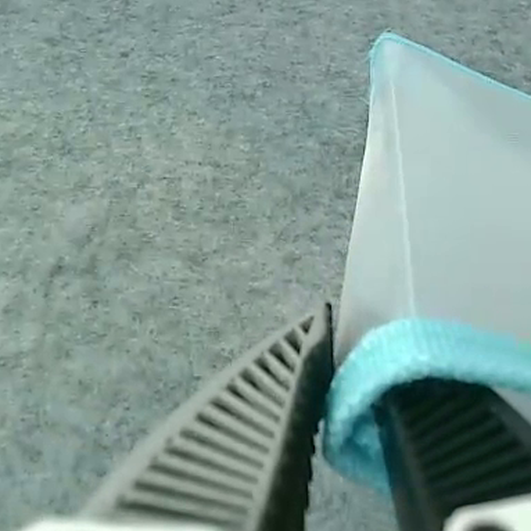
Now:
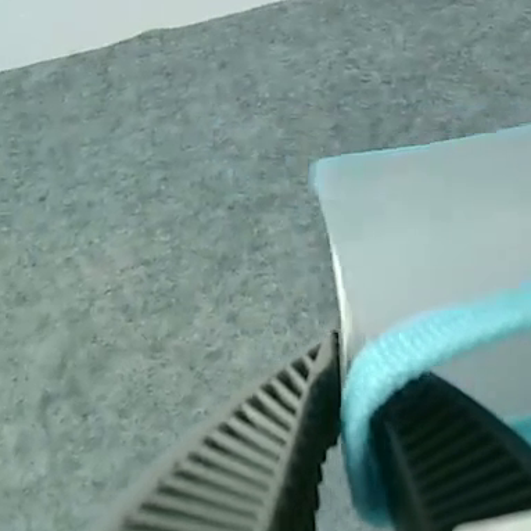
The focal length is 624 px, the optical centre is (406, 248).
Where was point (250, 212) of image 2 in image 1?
[345, 156]
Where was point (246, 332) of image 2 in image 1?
[301, 281]
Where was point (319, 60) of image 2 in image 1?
[463, 29]
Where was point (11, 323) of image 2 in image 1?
[46, 171]
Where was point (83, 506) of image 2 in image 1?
[59, 403]
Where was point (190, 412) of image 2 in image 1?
[214, 345]
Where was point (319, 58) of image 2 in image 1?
[464, 28]
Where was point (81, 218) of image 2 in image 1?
[159, 91]
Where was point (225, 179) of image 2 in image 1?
[327, 111]
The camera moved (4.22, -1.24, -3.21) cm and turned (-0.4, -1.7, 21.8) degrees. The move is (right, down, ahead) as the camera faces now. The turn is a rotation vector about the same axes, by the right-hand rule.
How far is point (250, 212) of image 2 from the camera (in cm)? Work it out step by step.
In image 1: (345, 156)
Lens distortion: small
With the camera's turn undone = (345, 156) rotated by (0.4, 1.7, -21.8) degrees = (333, 178)
Parallax in x = 333 - 250 = 83 px
Pixels from centre = 333 - 406 = -73 px
Depth = (focal length * move right - pixels from centre * move ahead) / parallax = (624 * 4.22 - (-73) * (-3.21)) / 83 = (2633.28 - 234.33) / 83 = 2398.95 / 83 = 28.9 cm
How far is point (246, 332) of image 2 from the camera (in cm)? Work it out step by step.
In image 1: (301, 281)
Lens distortion: small
With the camera's turn undone = (301, 281) rotated by (0.4, 1.7, -21.8) degrees = (338, 310)
Parallax in x = 338 - 246 = 92 px
Pixels from centre = 338 - 406 = -68 px
Depth = (focal length * move right - pixels from centre * move ahead) / parallax = (624 * 4.22 - (-68) * (-3.21)) / 92 = (2633.28 - 218.28) / 92 = 2415 / 92 = 26.2 cm
